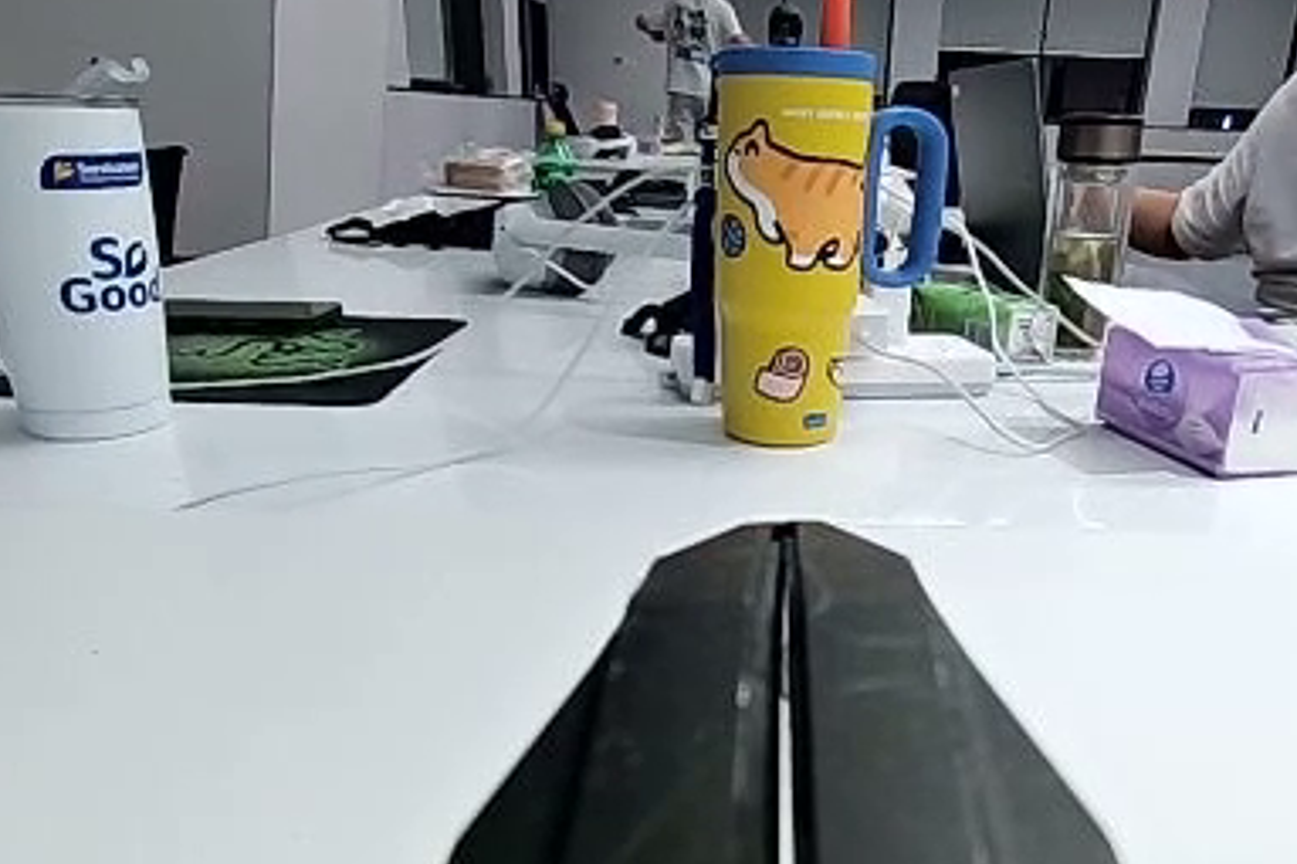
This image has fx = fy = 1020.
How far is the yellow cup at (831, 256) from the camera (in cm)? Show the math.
Real size: about 19.9 cm
Endpoints: (831, 52), (831, 435)
Size in the image = 435 - 52 = 383 px
Depth = focal length * real size / size in the image = 1020 * 19.9 / 383 = 53.0 cm
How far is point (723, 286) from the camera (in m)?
0.559
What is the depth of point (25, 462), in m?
0.486
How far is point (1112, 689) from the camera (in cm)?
32.7
